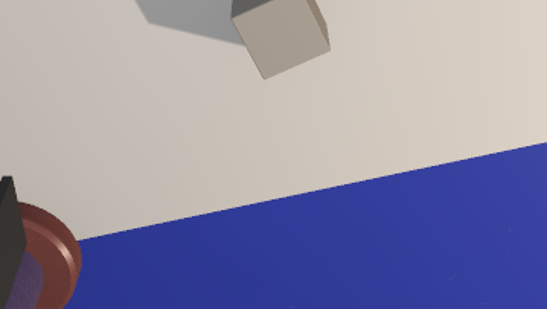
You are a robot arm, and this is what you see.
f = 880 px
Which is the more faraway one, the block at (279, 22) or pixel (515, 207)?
pixel (515, 207)
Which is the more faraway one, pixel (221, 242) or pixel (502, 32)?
pixel (221, 242)
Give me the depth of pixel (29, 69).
536 millimeters
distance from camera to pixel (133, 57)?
532 millimeters
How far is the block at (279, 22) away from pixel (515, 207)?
224 millimeters
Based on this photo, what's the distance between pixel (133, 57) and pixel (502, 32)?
222 millimeters
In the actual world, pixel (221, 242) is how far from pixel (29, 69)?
171 millimeters
